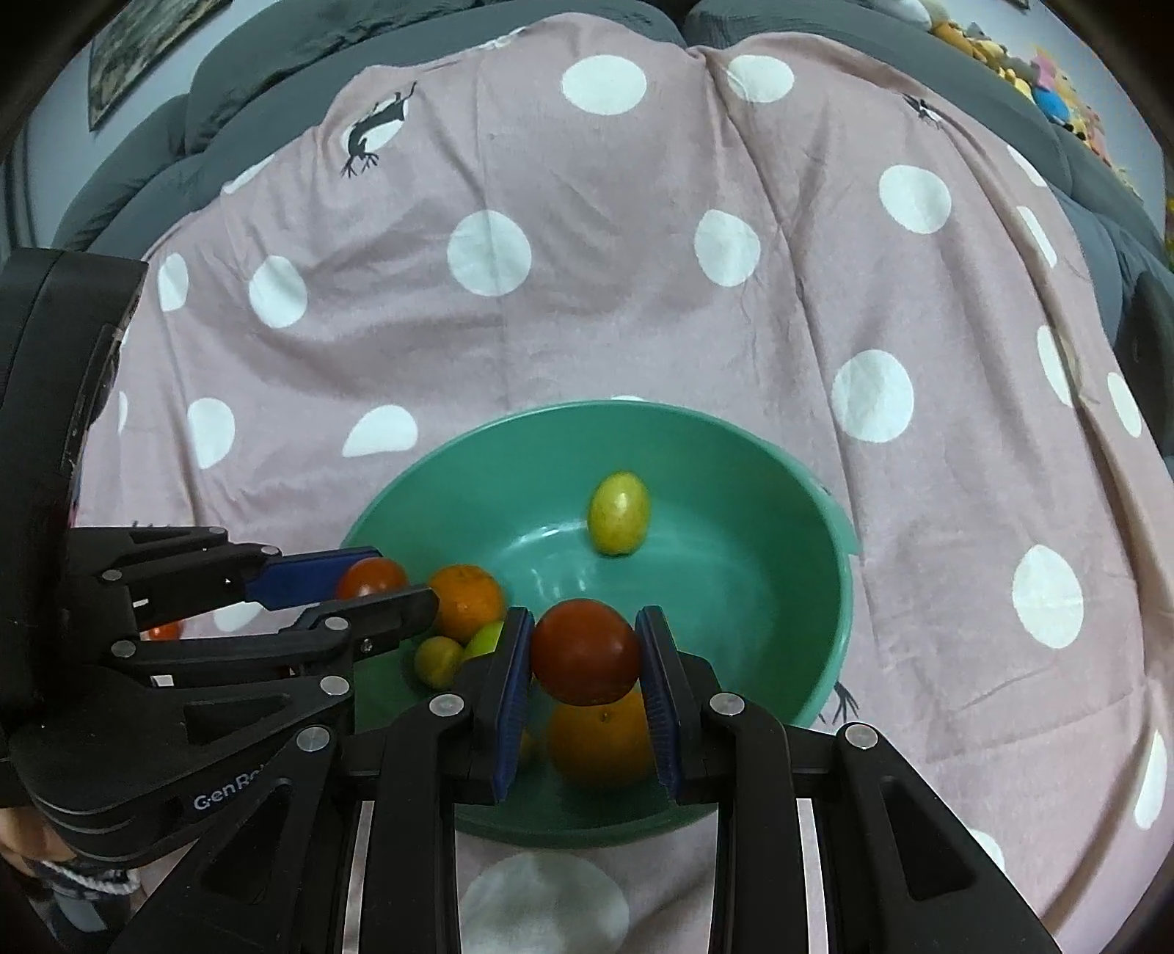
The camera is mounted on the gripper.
Query: With two side-by-side cameras at this spot, which would have the smaller pixel offset between views: the yellow-green fruit located at [618, 511] or the red tomato located at [585, 649]?
Result: the yellow-green fruit
Query: Which wording, closer to or farther from, turns 'the yellow-green fruit located at [618, 511] is ___ the lens than the red tomato located at [585, 649]' into a correct statement?
Result: farther from
Query: Panning which way, left or right, would be a mistake if you want the green bowl located at [807, 557] centred in the shot?
Result: left
